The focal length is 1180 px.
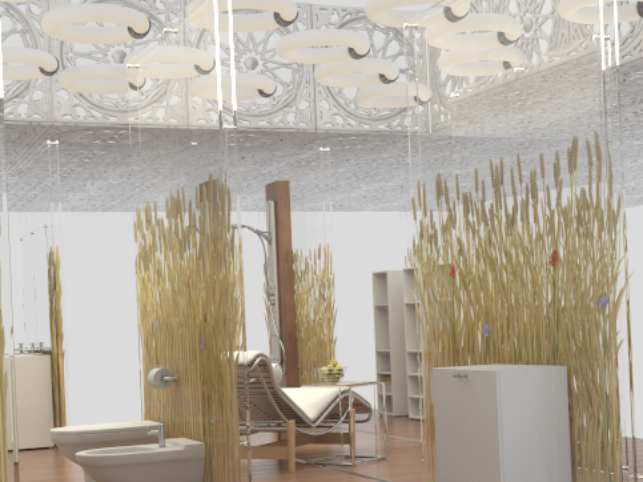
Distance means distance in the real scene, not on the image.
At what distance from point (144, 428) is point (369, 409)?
2.62 metres

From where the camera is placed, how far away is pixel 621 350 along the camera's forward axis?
4907 mm

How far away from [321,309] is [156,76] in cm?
475

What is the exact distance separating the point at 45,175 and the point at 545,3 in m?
5.91

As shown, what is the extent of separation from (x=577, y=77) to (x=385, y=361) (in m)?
7.31

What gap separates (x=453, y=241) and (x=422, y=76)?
0.95 meters

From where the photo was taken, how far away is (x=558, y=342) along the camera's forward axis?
5.22 metres

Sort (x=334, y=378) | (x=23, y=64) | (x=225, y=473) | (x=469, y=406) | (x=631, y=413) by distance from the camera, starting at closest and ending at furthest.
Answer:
(x=631, y=413) < (x=469, y=406) < (x=225, y=473) < (x=334, y=378) < (x=23, y=64)

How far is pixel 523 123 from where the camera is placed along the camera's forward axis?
5.48 meters

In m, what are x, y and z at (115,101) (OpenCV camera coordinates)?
(-1.83, -1.23, 10.63)

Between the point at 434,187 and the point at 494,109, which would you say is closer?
the point at 494,109

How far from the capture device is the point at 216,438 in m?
5.77

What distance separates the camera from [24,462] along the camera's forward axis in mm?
9001

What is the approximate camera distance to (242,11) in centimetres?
1116

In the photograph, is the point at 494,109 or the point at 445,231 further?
the point at 445,231

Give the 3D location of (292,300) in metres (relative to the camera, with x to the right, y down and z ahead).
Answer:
(-0.29, 0.59, 11.69)

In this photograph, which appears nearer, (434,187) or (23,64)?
(434,187)

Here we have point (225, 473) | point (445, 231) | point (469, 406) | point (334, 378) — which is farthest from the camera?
point (334, 378)

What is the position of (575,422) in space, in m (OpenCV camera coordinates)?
(1.11, 0.79, 5.09)

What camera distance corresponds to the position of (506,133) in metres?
5.62

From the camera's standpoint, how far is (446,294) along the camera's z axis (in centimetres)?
618

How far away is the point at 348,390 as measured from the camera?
27.9 feet

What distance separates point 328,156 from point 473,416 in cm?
611
